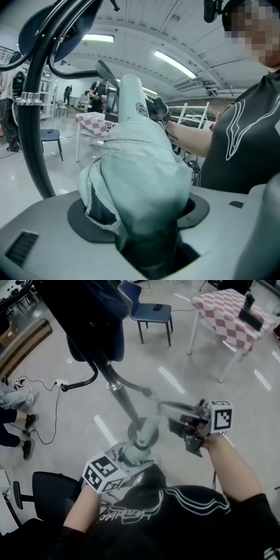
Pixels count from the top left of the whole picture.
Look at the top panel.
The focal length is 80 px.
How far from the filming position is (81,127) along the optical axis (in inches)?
38.99

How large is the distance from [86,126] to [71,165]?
66.1 centimetres

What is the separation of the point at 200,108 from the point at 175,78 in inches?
63.45

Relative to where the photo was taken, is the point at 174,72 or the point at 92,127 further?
the point at 174,72

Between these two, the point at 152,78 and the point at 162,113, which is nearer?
the point at 162,113

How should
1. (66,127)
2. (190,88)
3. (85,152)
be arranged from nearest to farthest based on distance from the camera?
1. (85,152)
2. (66,127)
3. (190,88)

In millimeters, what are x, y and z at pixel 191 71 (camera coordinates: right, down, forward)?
(1243, -1661, 1465)

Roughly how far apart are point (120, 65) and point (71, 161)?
11.430 feet

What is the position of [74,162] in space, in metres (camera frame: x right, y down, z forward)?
(-1.057, 0.353, 1.094)

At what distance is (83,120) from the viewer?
0.918m

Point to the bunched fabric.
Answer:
(140,175)

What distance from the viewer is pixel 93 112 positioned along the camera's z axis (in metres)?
1.381

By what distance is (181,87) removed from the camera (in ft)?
8.879

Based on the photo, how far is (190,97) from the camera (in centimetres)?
303.1

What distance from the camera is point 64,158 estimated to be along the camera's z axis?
106.3 centimetres

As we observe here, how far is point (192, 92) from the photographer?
2.565 meters

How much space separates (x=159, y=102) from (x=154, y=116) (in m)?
0.042

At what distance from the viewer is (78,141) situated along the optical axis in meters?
1.028
